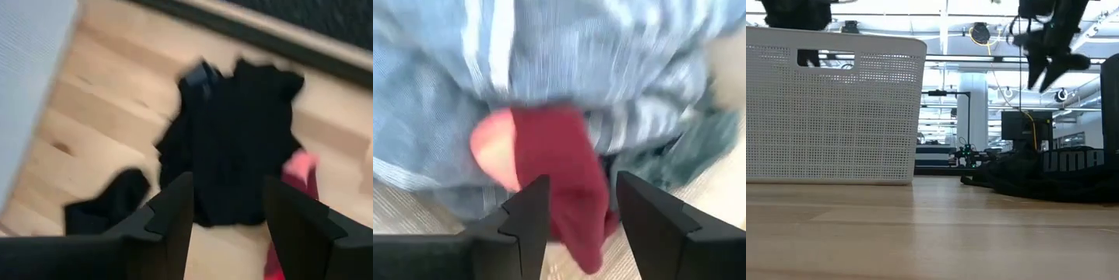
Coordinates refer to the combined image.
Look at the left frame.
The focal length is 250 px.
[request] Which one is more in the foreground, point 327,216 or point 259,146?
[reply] point 327,216
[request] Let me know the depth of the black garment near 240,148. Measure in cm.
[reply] Close to 26.5 cm.
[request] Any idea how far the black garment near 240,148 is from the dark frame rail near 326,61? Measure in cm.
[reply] About 14.8 cm.
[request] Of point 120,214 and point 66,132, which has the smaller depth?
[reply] That would be point 120,214.
